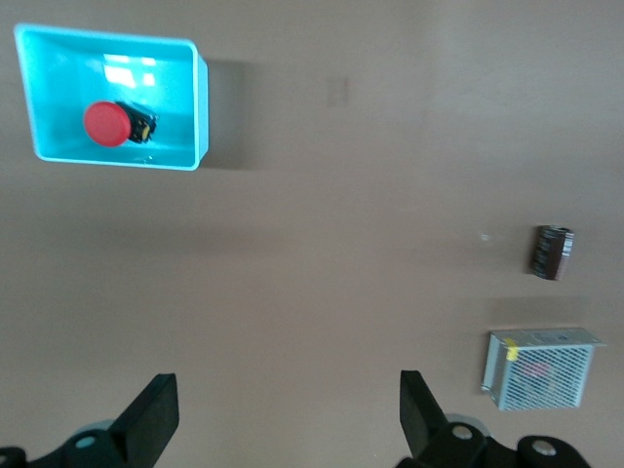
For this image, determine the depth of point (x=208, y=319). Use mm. The camera is 473 millimetres from point (x=208, y=319).
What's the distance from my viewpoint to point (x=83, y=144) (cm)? Point (x=83, y=144) sits about 38.7 centimetres away.
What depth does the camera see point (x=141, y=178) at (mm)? Estimated at 414 millimetres.
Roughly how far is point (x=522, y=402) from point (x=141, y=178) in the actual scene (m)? Straight line: 0.551 metres.
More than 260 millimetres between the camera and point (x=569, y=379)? yes
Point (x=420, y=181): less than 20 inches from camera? yes
